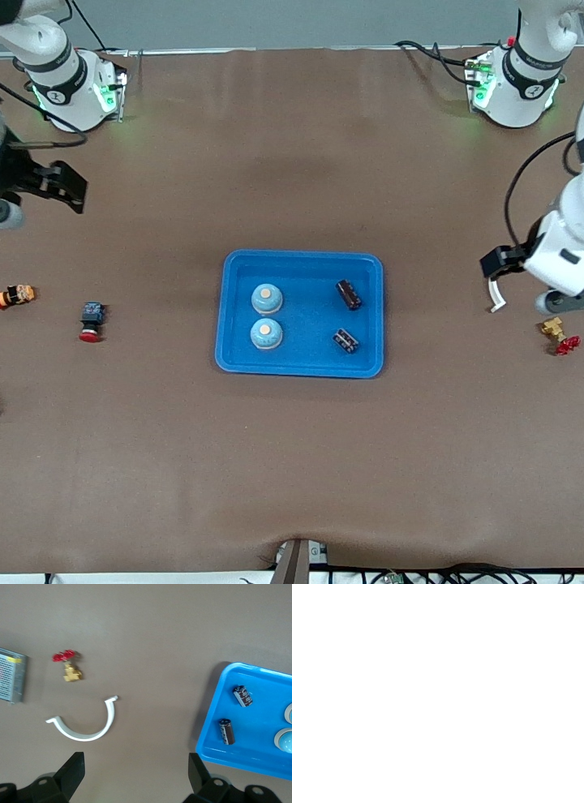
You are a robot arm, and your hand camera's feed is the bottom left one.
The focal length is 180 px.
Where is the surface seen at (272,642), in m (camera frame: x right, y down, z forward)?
(0.298, -0.125, 0.416)

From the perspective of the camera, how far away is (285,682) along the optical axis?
0.43 metres

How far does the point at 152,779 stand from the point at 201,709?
0.25m

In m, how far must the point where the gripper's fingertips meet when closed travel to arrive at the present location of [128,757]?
0.36

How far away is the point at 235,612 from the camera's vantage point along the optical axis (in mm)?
403

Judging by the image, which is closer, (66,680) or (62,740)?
(66,680)

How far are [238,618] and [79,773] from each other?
44.6 cm

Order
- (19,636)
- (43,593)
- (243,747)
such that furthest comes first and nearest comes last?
(243,747)
(19,636)
(43,593)

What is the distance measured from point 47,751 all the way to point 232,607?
0.62 meters

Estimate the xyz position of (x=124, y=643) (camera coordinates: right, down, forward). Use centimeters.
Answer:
(-5.6, -12.6, 43.0)

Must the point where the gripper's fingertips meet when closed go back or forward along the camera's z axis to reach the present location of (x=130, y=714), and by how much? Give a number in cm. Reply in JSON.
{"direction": "forward", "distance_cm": 30.9}

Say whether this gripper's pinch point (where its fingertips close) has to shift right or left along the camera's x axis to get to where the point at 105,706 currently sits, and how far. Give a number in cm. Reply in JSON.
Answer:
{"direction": "left", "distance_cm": 10.2}

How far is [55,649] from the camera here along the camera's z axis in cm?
44.0

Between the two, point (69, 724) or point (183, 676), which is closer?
point (183, 676)

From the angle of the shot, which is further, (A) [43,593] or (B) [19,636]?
(B) [19,636]

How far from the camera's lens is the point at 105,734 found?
19.35 inches

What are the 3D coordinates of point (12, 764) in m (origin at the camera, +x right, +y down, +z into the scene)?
(-0.408, 0.207, 0.529)

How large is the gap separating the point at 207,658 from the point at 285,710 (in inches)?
9.79

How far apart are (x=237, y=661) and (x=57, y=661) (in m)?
0.45

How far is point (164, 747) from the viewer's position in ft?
1.62

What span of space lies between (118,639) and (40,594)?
207 millimetres

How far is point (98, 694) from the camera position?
0.46m

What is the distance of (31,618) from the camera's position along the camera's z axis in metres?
0.42

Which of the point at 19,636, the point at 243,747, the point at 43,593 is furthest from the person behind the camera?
the point at 243,747

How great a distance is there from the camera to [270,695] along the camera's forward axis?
44.6 cm

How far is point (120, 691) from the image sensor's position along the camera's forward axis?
46.0 cm

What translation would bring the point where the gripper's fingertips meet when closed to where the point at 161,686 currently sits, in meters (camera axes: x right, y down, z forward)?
(0.047, -0.086, 0.288)
